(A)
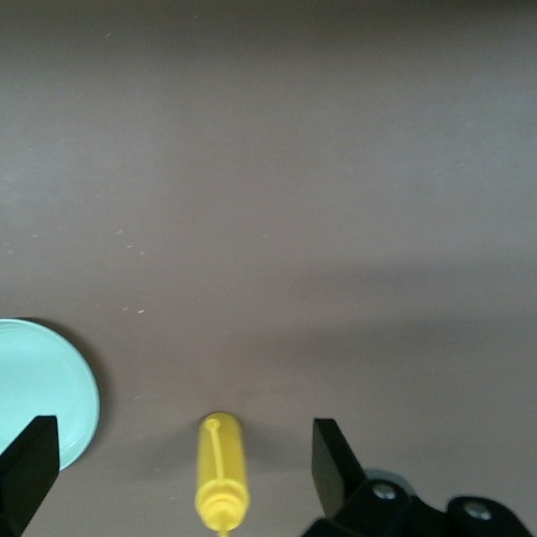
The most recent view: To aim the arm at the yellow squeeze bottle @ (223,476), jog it 1 in to the right and 6 in down.
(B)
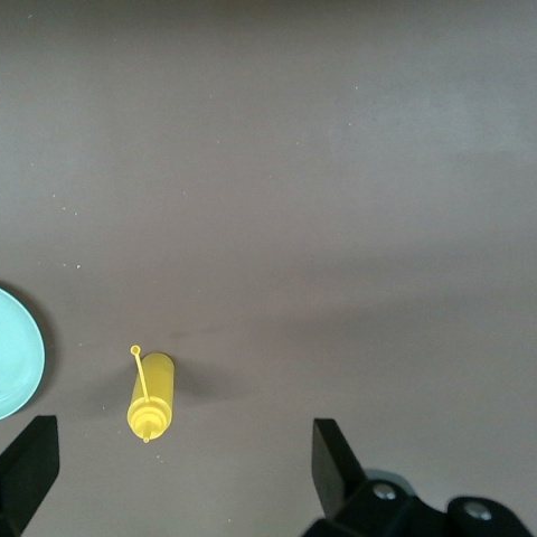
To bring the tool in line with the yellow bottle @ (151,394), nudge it left.
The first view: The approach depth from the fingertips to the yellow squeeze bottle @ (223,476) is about 8 in.
